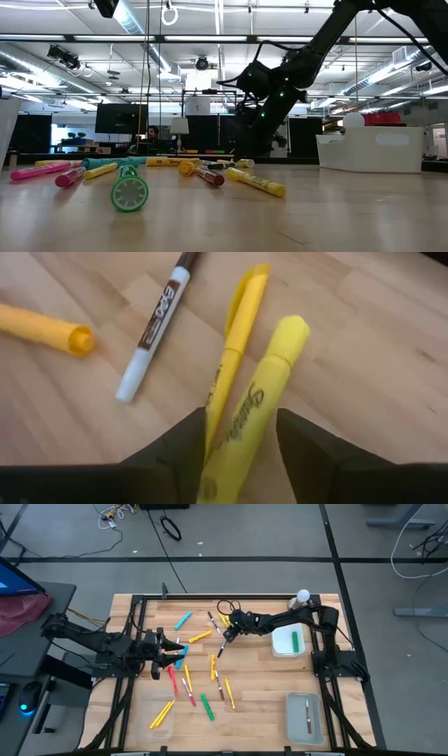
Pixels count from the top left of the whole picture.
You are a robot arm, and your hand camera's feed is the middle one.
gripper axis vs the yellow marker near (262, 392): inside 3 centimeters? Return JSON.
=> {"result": true}
